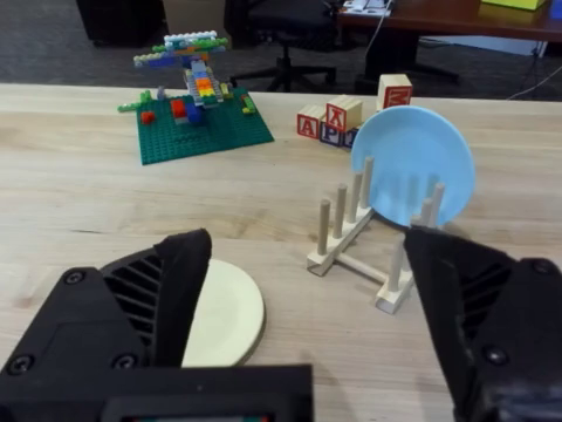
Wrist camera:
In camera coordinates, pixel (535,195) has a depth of 17.5 in.
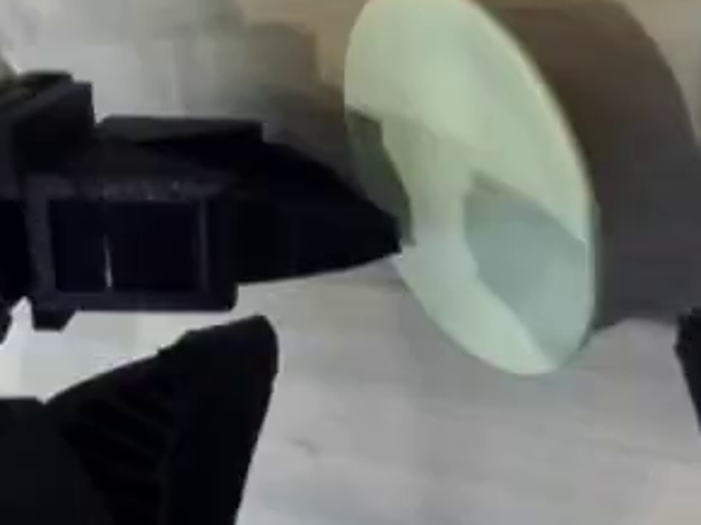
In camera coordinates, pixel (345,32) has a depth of 11.2 in.
